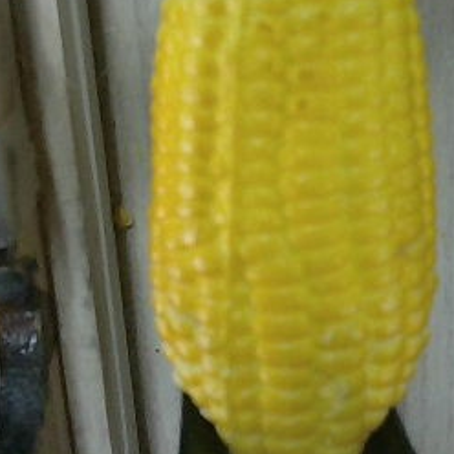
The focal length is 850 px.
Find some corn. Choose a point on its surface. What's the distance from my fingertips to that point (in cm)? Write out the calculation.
Where the fingertips would meet: at (283, 428), depth: about 16.0 cm
Corn: at (291, 140), depth: about 11.5 cm
Forward = object depth - fingertip depth = 11.5 - 16.0 = -4.5 cm
Right of the fingertips: about -0.2 cm
Down from the fingertips: about -5.5 cm
Straight-line distance = sqrt(forward^2 + right^2 + down^2) = sqrt((-4.5)^2 + (-0.2)^2 + (-5.5)^2) = 7.1 cm
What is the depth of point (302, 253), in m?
0.12
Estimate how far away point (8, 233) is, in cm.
15.0
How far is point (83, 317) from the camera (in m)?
0.18
